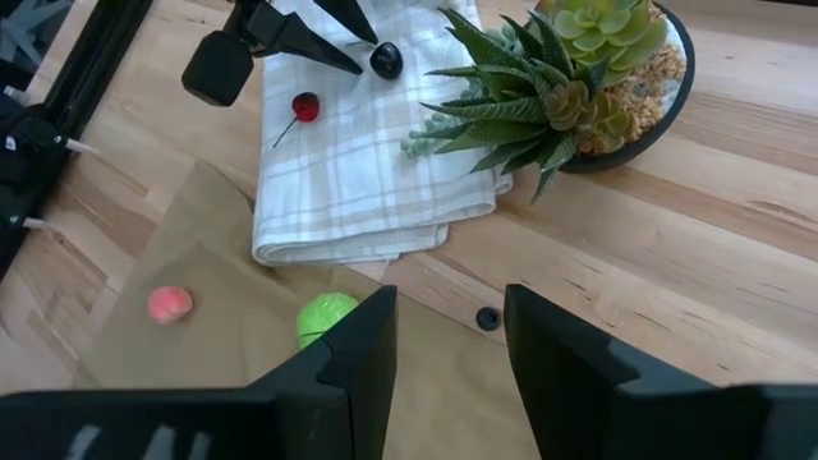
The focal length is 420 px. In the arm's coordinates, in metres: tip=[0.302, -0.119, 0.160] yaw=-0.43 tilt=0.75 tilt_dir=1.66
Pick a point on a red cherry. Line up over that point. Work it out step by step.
Red cherry: pixel (304, 107)
Spot straight below the gripper: (547, 329)
Error right in the image: about -0.171 m
Error up in the image: about 0.177 m
Image right, in the arm's axes = (cos(yaw), sin(yaw)) = (cos(-0.43), sin(-0.43)) = (0.909, -0.417)
Image up, in the arm's axes = (-sin(yaw), cos(yaw)) = (0.417, 0.909)
Move = error right * image right + error up * image up = -0.171 * (0.909, -0.417) + 0.177 * (0.417, 0.909) = (-0.082, 0.232) m
New position = tip + move = (0.302, -0.119) + (-0.082, 0.232) = (0.220, 0.113) m
Distance to move = sqrt((-0.082)^2 + 0.232^2) = 0.246 m
Lined up already (within 0.02 m)? 0.246 >= 0.02, so no
